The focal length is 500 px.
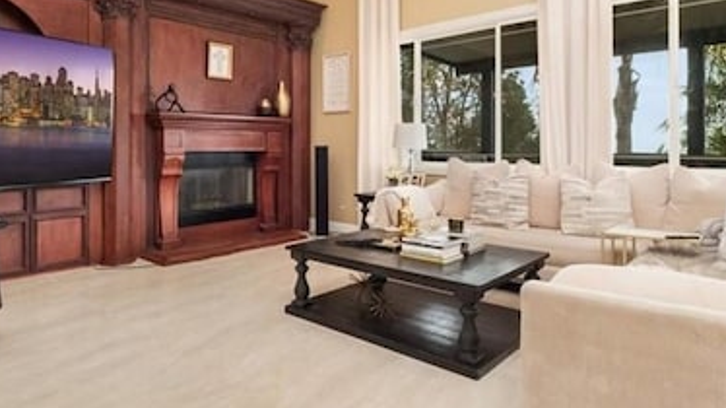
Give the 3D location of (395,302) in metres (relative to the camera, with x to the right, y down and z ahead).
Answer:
(0.19, 0.62, 3.31)

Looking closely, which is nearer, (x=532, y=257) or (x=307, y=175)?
(x=532, y=257)

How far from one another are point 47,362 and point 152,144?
101 inches

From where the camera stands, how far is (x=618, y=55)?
13.7 ft

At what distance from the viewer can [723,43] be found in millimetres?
3826

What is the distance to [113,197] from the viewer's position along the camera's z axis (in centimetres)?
425

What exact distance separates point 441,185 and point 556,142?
40.0 inches

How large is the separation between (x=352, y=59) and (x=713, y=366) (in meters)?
4.97

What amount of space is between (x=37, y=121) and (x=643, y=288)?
3.90m

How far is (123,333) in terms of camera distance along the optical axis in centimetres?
279

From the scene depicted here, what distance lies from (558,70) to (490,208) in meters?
1.37

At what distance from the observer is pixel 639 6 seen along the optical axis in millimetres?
4073

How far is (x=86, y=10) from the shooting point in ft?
13.2

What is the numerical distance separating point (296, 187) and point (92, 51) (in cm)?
272

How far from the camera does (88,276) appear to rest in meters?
3.89

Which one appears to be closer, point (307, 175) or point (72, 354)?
point (72, 354)

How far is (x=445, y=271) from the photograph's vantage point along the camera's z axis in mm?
2638

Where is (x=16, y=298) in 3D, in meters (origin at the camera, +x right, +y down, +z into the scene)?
(-2.39, 0.64, 3.31)

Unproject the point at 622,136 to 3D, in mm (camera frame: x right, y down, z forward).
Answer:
(2095, -571, 4218)

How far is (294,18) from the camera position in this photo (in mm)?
5586

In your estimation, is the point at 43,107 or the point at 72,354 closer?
the point at 72,354

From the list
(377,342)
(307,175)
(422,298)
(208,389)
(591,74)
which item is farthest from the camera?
(307,175)

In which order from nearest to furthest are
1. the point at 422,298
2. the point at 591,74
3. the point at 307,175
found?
the point at 422,298 < the point at 591,74 < the point at 307,175
